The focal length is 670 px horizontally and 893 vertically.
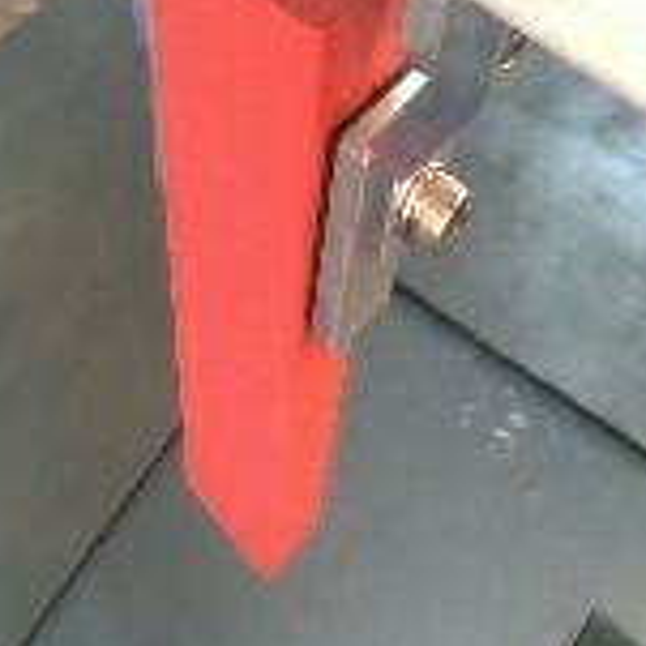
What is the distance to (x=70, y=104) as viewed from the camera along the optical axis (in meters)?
0.387

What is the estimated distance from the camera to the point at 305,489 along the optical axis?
20.9 centimetres

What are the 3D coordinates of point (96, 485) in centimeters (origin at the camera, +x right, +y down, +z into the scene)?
(-13.7, 7.4, 39.0)

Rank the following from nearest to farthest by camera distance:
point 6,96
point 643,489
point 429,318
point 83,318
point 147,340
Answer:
point 6,96 < point 83,318 < point 147,340 < point 643,489 < point 429,318

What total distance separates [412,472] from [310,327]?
0.310 m

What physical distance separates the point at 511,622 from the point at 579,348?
5.97 inches

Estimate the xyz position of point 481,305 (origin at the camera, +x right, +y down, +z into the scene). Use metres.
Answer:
(0.110, -0.009, 0.498)

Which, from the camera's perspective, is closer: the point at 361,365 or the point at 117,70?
the point at 117,70

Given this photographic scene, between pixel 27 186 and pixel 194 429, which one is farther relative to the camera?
pixel 27 186

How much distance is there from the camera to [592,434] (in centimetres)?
48.1

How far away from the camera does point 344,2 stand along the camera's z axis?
0.355 ft

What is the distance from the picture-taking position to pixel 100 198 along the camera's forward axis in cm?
39.9

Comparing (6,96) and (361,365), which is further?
(361,365)

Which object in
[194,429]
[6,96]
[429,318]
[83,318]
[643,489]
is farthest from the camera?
[429,318]

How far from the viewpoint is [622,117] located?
0.476 metres

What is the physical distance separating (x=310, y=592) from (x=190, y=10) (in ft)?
1.062

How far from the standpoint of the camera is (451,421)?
1.549 feet

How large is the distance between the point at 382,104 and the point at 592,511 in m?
0.386

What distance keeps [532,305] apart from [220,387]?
0.351 metres

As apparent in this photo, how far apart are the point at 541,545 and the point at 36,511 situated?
30.7 centimetres

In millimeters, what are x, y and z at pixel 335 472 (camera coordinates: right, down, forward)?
(7, 74, 441)

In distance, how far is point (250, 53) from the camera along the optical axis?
0.116 metres

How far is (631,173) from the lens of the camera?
18.63 inches
